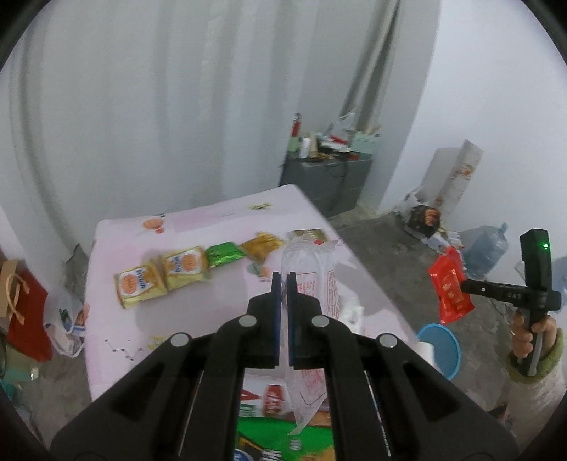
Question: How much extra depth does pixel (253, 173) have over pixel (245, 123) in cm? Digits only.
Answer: 19.8

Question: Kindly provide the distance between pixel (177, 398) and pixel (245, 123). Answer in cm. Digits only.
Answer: 98.1

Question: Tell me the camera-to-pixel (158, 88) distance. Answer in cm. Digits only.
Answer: 60.5

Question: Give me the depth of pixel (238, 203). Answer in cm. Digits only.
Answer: 63.1

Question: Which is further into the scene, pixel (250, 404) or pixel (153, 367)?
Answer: pixel (250, 404)

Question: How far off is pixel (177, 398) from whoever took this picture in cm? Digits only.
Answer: 4.1

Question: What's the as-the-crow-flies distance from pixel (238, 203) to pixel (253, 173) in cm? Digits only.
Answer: 48.4

